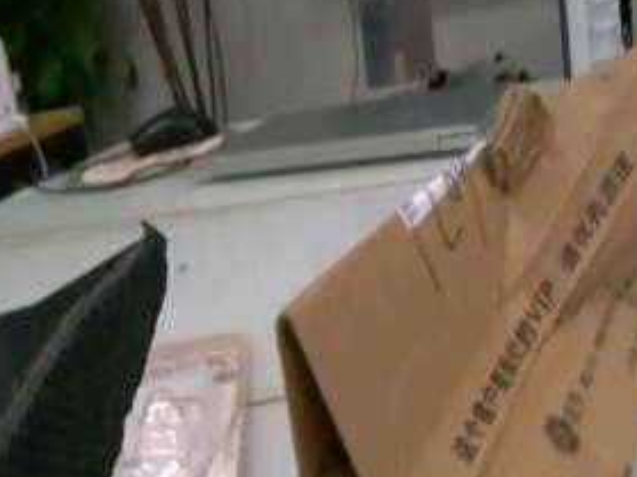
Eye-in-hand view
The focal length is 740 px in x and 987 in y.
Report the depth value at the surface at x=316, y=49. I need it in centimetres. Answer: Its depth is about 269.5 centimetres.
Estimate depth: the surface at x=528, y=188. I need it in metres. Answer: Looks like 0.297 metres.
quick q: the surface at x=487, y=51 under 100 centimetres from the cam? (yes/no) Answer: no
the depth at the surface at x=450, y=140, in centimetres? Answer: Approximately 64.9 centimetres.
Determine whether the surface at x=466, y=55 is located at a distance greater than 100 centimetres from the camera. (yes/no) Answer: yes
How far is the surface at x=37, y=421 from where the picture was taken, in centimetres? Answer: Around 8.6 centimetres.
